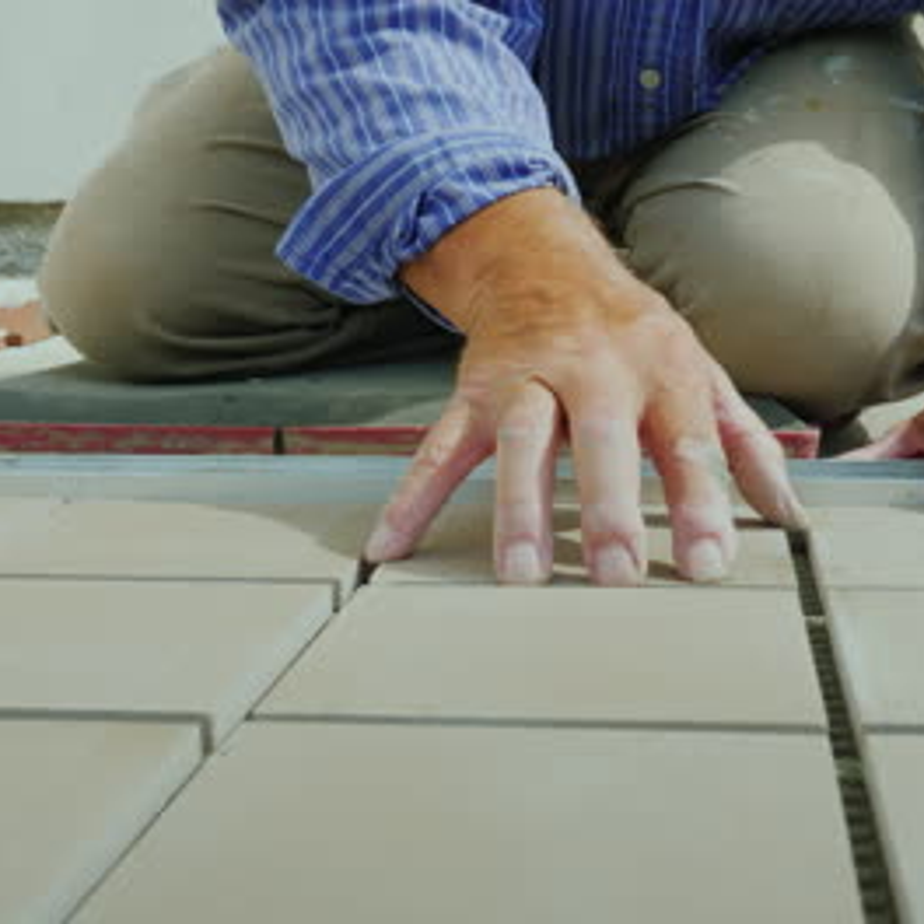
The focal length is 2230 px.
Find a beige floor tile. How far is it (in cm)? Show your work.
Position in the image: (565, 656)
Edge pixels: (292, 670), (810, 656)
Span in pixels = √((810 - 292)² + (670 - 656)²) = 518 px
Real span ≈ 20.0 cm
Depth = focal length · real span / span in pixels = 2230 · 20.0 / 518 = 86.1 cm
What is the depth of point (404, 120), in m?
1.118
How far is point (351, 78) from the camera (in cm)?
113.5
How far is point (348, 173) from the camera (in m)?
1.119
